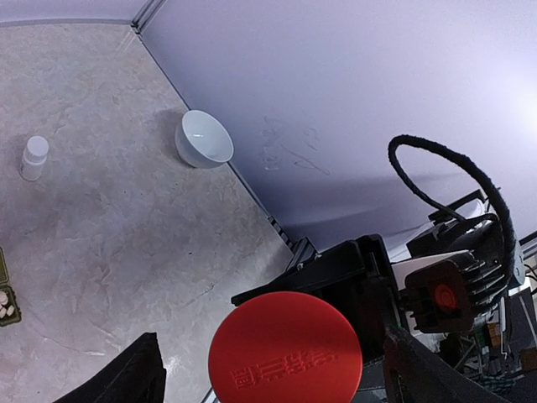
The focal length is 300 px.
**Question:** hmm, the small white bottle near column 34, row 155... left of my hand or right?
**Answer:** left

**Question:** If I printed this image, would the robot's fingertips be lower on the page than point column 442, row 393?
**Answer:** no

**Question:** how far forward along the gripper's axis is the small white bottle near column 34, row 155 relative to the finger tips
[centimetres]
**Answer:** 20.2 centimetres

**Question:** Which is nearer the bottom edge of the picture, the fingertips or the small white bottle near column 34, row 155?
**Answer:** the fingertips

